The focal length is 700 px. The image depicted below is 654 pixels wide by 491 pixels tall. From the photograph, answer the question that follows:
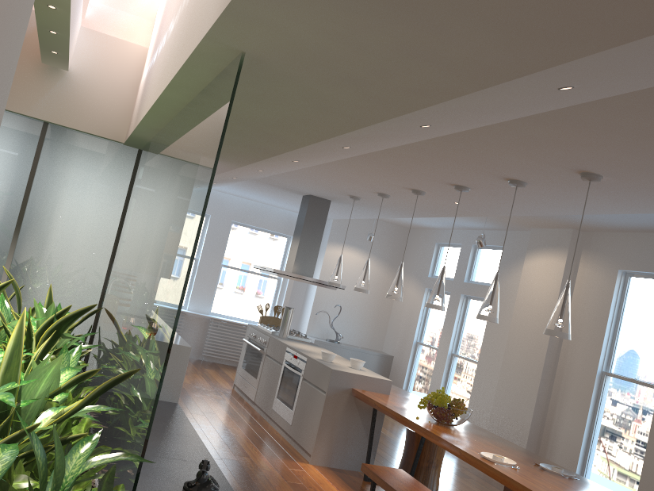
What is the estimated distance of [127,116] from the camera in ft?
18.9

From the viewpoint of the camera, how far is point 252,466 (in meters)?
5.54

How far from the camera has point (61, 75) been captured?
18.3ft

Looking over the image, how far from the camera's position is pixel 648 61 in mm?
2067

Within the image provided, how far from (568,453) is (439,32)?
598 centimetres

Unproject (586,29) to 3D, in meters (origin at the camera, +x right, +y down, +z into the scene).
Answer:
(0.64, -0.53, 1.73)

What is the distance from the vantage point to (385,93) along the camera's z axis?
8.72 feet

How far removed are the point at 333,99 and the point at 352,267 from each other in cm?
799

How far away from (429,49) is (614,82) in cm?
77

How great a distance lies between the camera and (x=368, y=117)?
3.07 metres

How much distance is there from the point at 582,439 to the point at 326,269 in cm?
482

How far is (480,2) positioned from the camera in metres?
1.72

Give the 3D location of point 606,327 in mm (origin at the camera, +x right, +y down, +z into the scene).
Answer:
(2698, 789, 6882)

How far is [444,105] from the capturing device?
271 cm

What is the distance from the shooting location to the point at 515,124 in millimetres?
3575

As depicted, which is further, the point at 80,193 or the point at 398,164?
the point at 80,193

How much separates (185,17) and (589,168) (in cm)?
241

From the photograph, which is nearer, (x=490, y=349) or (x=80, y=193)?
(x=80, y=193)

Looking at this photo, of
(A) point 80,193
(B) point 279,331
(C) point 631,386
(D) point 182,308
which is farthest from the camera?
(D) point 182,308

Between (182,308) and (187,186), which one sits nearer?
(187,186)

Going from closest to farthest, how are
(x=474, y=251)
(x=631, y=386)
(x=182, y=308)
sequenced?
1. (x=631, y=386)
2. (x=474, y=251)
3. (x=182, y=308)

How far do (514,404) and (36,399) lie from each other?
604 cm

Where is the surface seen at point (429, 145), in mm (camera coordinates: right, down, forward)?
(646, -631, 4452)
